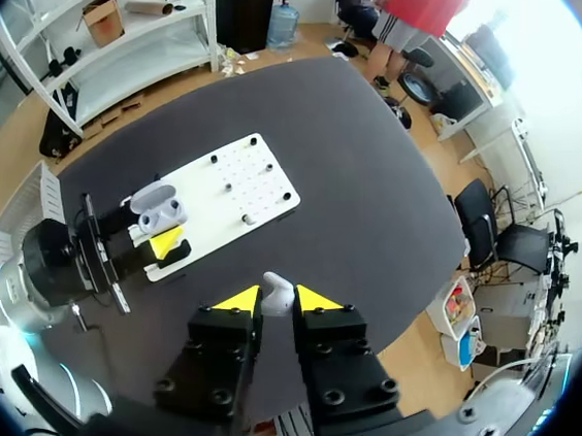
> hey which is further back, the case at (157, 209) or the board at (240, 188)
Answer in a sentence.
The board is further.
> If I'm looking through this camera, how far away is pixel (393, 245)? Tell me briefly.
About 41 cm.
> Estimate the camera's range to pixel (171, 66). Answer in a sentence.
That's 104 cm.
